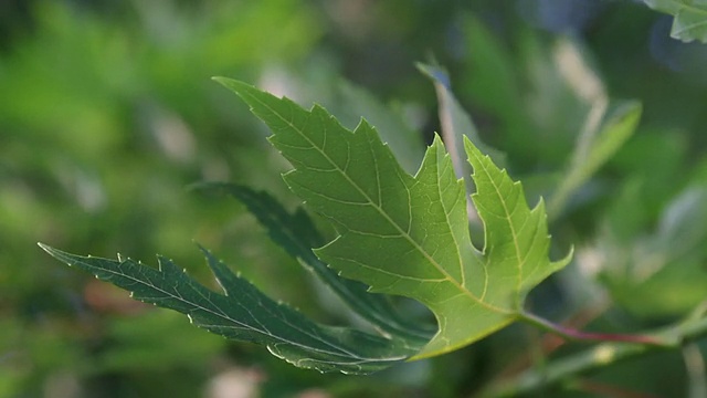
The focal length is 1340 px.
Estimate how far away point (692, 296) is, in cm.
41.2
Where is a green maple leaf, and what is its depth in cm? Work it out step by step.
Position in the image: (365, 247)
Opposite edges: (42, 247), (568, 255)
Size in the image = √((568 − 42)² + (255 − 247)²) = 526 px
Actual size ≈ 11.4 cm
Depth = focal length × actual size / size in the image = 1340 × 11.4 / 526 = 29.0 cm
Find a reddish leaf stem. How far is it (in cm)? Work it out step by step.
Position in the image: (592, 335)
Opposite edges: (520, 318), (672, 346)
Size in the image = √((672 − 520)² + (346 − 318)²) = 155 px
Actual size ≈ 3.8 cm
Depth = focal length × actual size / size in the image = 1340 × 3.8 / 155 = 32.9 cm
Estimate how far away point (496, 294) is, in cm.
30.6
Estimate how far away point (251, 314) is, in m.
0.283
